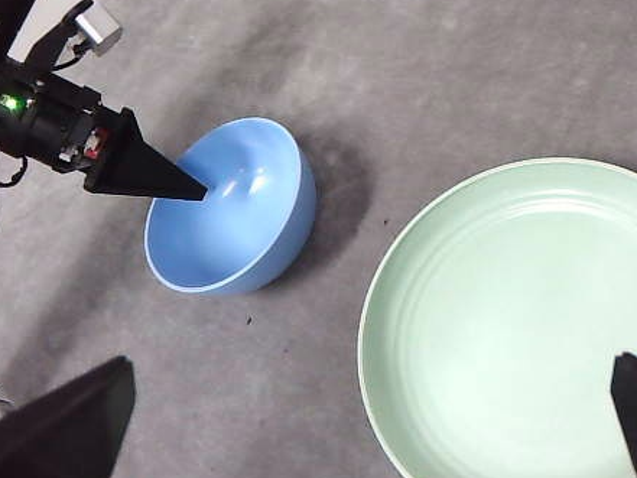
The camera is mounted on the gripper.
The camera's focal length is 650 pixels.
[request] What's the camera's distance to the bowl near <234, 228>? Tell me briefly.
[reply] It's 50.9 centimetres away.
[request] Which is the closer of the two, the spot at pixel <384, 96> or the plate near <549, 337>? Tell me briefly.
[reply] The plate near <549, 337> is in front.
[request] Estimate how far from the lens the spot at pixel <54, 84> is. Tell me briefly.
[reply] Somewhere near 42.8 centimetres.
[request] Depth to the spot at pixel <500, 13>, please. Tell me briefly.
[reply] Around 46.4 centimetres.
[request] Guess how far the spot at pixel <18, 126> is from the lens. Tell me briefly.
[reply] About 41.7 centimetres from the camera.
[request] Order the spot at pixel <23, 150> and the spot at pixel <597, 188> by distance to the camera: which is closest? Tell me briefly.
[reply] The spot at pixel <597, 188> is the nearer one.
